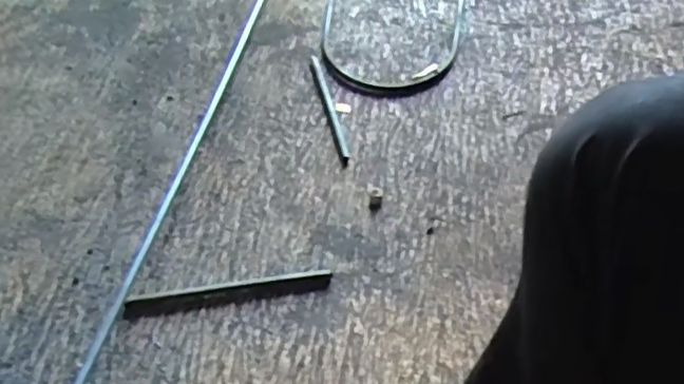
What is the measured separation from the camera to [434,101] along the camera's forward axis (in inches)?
40.44

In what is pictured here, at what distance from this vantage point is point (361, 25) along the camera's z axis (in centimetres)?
116.9

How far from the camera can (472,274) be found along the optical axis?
0.81m

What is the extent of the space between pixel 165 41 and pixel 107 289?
0.52 m

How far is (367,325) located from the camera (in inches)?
30.40

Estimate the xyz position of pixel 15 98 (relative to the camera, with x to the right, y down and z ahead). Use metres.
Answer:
(-0.533, -0.153, 1.070)

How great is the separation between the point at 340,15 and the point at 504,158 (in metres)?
0.44

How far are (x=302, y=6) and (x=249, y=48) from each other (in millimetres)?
143

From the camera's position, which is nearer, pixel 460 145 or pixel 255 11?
pixel 460 145

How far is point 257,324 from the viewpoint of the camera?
0.77 metres

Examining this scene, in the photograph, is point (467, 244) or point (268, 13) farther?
point (268, 13)

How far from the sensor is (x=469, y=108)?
40.28 inches

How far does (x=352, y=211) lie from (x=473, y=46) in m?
0.42

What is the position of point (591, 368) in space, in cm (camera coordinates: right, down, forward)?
(13.9, 9.9, 36.6)

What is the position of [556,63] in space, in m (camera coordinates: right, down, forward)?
(0.357, -0.213, 1.089)

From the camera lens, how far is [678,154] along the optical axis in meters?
0.29

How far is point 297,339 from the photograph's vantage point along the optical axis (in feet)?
2.49

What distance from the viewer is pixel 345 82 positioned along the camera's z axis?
1057 millimetres

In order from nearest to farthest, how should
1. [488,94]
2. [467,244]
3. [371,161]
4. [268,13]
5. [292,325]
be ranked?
[292,325], [467,244], [371,161], [488,94], [268,13]

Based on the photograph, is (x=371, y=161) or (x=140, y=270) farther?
(x=371, y=161)

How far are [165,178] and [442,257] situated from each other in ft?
1.33

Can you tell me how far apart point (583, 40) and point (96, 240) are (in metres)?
0.85

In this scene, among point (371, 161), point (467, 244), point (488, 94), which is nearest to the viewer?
point (467, 244)
